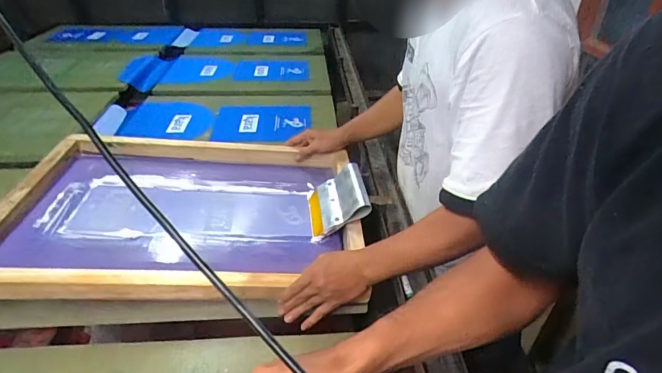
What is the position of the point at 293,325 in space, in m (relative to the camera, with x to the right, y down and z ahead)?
(-0.060, 0.223, 0.660)

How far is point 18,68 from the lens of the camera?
4.231 feet

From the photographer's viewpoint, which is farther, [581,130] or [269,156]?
[269,156]

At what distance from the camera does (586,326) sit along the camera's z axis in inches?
11.52

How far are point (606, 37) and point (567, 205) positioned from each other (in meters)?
1.245

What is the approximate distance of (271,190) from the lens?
0.917 meters

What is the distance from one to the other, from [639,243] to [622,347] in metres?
0.062

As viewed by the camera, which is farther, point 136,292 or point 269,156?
point 269,156

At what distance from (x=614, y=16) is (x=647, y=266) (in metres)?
1.341

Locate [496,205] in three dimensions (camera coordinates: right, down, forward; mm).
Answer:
(153, 18, 376)

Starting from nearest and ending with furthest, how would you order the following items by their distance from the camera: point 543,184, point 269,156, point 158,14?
point 543,184 → point 269,156 → point 158,14

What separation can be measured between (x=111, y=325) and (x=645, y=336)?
712 millimetres

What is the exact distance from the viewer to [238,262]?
2.411 feet

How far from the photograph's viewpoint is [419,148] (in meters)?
0.712

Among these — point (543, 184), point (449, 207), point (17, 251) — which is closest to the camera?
point (543, 184)

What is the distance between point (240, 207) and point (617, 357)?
713 millimetres

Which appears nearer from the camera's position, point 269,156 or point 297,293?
point 297,293

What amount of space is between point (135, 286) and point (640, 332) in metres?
0.619

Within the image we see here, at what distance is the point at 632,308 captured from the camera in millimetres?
229

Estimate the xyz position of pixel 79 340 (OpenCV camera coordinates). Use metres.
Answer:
(-0.409, 0.249, 0.671)

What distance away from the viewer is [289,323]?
662mm

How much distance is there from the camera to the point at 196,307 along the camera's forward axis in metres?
0.669

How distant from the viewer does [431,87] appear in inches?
24.84
